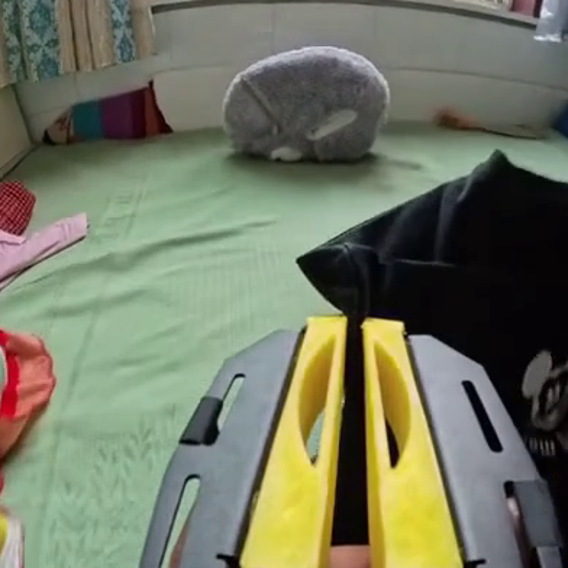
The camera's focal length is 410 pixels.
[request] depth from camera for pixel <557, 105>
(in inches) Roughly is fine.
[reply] roughly 57in
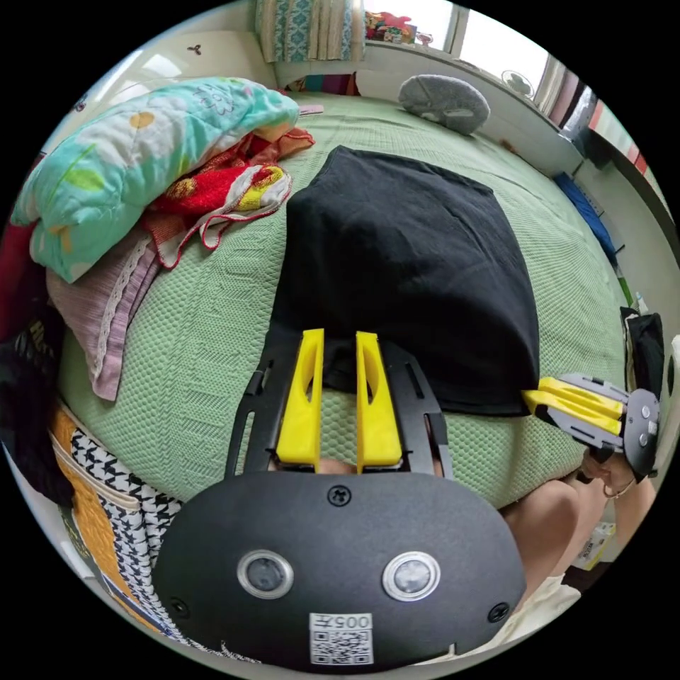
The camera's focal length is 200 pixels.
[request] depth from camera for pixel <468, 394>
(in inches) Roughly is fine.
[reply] roughly 7in
